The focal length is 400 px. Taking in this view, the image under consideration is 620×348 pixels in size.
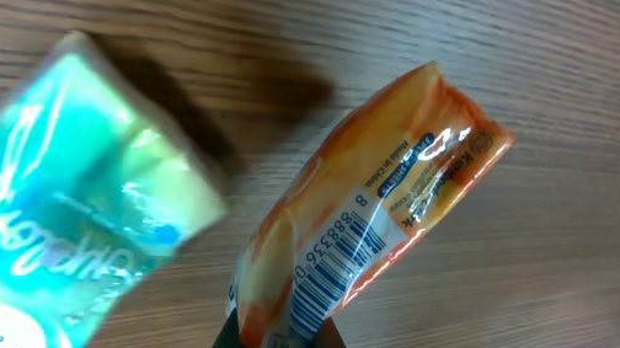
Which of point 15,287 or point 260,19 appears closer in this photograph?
point 15,287

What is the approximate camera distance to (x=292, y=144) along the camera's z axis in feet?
0.426

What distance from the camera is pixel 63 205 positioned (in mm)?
78

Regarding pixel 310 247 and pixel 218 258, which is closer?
pixel 310 247

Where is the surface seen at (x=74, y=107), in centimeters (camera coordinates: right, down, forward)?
(-4.5, -1.3, 7.3)

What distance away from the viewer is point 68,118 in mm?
73

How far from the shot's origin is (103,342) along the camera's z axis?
0.140 metres

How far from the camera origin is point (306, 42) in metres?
0.114

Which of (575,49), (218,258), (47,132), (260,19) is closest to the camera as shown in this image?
(47,132)

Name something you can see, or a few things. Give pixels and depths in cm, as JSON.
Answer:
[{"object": "teal plastic-wrapped tissue pack", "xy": [47, 250], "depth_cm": 7.8}, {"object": "packet", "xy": [380, 226], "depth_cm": 7.3}]

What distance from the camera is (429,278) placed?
8.26 inches

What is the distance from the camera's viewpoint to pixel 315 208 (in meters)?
0.076

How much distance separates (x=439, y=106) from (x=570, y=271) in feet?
0.876

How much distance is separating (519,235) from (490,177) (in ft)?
0.200

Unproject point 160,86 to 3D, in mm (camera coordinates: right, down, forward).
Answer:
(-39, -23, 103)

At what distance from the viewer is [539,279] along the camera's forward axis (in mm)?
267

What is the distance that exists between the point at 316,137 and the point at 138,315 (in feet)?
0.300

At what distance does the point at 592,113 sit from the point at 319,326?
0.182 metres
